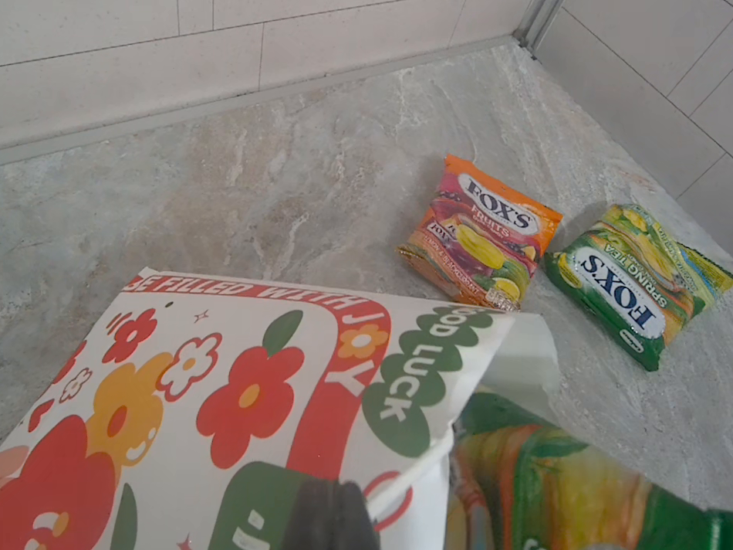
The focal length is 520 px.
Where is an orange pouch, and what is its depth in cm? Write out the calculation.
Pixel: (480, 242)
Opposite edges: (428, 211), (534, 268)
Span in pixels = √((534 - 428)² + (268 - 211)²) = 120 px
Real span ≈ 12.0 cm
Depth = focal length · real span / span in pixels = 520 · 12.0 / 120 = 52.0 cm
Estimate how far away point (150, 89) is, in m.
0.57
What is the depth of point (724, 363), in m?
0.51
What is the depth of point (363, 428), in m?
0.10
